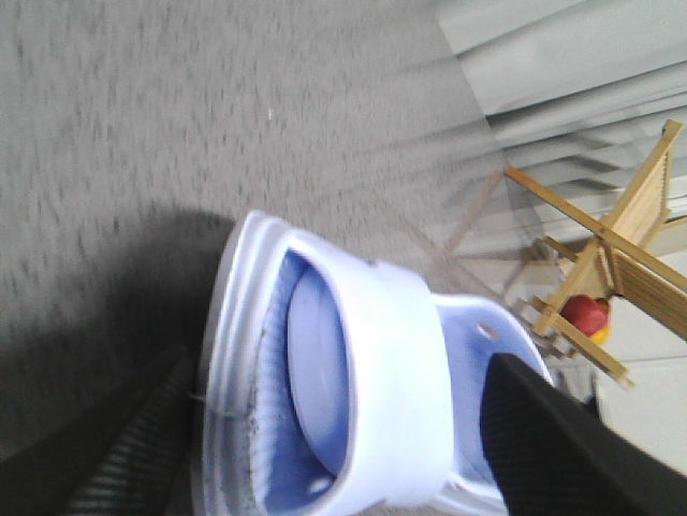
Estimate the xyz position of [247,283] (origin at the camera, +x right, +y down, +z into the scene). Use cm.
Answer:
(-2.3, 1.1, 12.5)

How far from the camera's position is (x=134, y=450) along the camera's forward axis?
0.082 m

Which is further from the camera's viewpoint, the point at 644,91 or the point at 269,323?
the point at 644,91

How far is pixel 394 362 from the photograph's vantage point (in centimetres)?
13.0

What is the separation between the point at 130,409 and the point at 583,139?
106.8 cm

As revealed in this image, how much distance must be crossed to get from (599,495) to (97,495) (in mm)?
66

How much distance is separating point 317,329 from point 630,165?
1152 mm

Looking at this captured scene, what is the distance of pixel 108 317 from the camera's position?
0.156m

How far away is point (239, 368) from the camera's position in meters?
0.117

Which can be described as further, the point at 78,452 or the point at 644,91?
the point at 644,91

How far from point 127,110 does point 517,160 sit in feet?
3.337

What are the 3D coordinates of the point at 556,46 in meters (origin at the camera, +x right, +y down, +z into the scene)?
(0.289, -0.258, 0.725)

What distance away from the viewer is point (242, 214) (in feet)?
0.727

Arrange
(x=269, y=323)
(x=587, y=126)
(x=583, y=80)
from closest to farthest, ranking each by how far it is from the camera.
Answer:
(x=269, y=323) → (x=583, y=80) → (x=587, y=126)

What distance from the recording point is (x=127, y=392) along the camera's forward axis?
8.9 centimetres

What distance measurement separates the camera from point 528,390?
0.095 metres

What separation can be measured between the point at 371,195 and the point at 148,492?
0.281 meters

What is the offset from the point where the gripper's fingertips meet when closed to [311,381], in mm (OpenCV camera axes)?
(-7, 2, 11)

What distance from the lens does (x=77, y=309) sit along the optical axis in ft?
0.483

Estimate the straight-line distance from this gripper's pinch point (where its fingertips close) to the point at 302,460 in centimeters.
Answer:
2.2

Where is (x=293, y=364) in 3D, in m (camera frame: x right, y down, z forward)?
(-0.012, 0.031, 0.129)

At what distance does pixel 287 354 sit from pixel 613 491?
0.080 m

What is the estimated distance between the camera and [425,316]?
14.6 cm

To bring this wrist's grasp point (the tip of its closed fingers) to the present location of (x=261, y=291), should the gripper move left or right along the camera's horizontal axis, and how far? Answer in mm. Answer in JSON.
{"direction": "left", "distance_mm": 19}

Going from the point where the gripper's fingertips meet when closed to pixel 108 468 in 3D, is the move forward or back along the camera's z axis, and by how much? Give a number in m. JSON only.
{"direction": "back", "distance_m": 0.044}

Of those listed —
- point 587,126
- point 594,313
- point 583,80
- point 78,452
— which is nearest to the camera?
point 78,452

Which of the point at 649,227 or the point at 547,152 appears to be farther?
the point at 649,227
